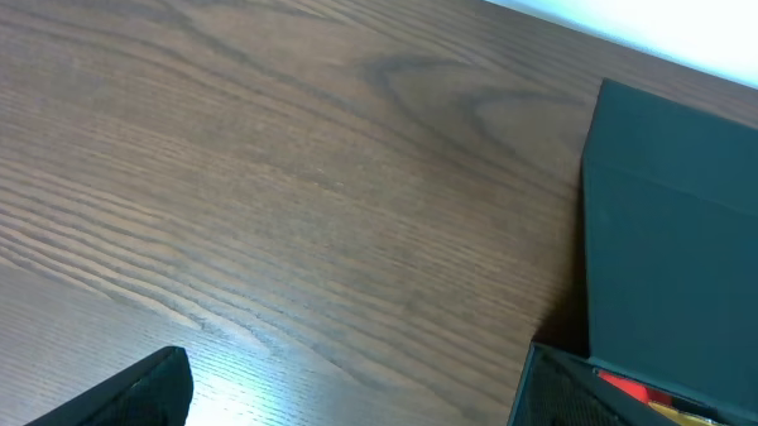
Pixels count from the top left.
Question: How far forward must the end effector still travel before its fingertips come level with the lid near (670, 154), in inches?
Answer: 11.0

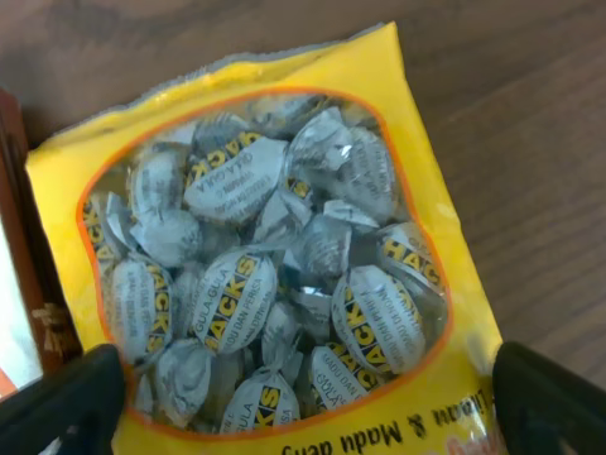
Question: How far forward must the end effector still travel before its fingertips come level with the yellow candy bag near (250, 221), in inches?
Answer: 0.7

